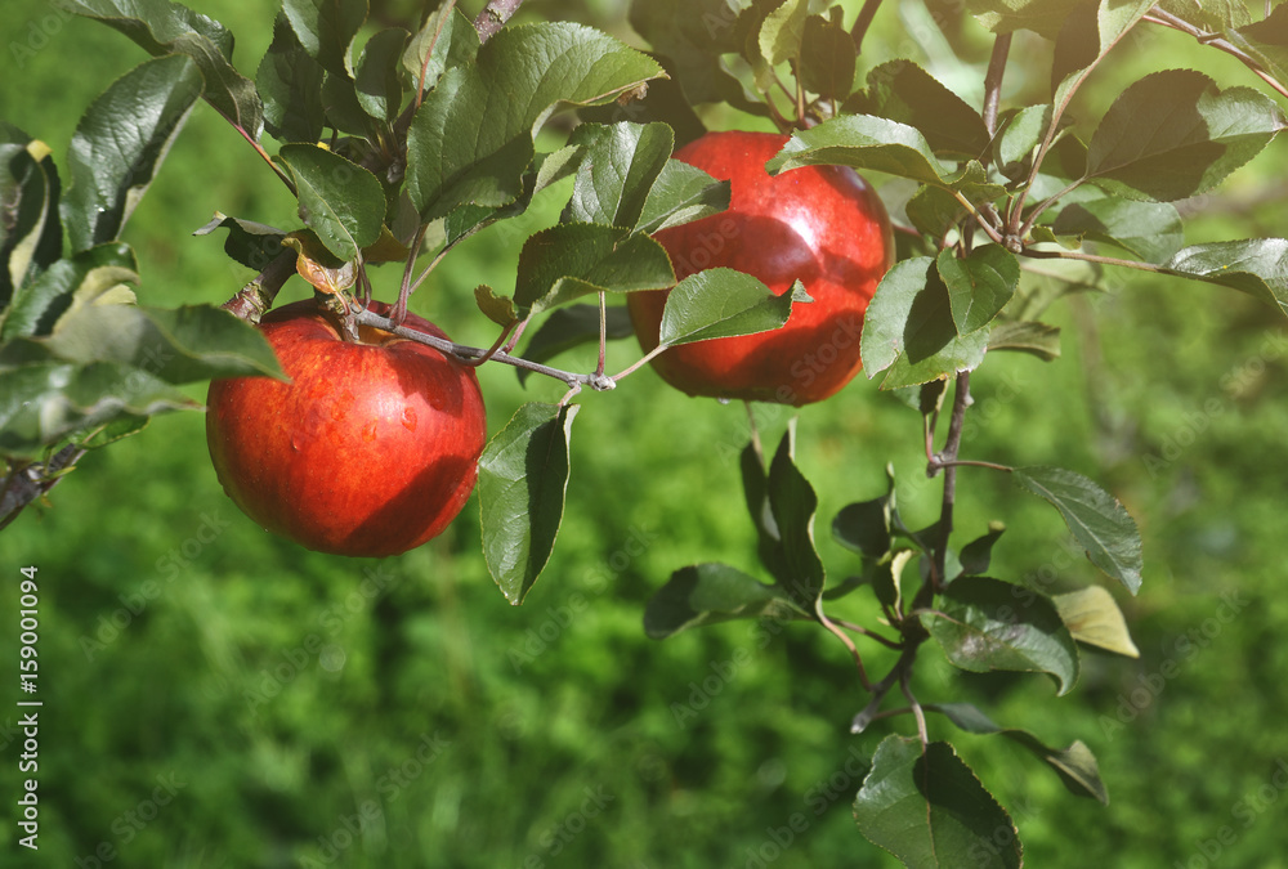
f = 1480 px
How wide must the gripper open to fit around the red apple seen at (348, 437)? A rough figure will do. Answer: 8 cm
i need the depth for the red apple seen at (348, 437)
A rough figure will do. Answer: 42 cm
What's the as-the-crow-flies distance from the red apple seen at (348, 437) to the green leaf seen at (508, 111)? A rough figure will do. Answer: 10 cm
